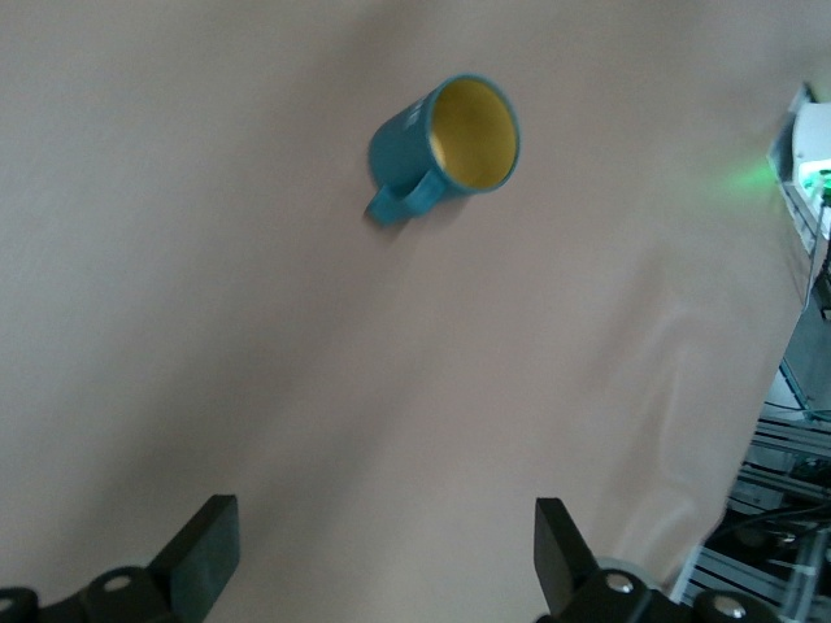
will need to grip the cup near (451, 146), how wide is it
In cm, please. About 7.0cm
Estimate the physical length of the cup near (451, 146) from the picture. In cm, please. About 11.8cm
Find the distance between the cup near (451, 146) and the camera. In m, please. About 0.420m
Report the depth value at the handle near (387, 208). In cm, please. About 38.6cm
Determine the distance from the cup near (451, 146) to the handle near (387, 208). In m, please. About 0.086m
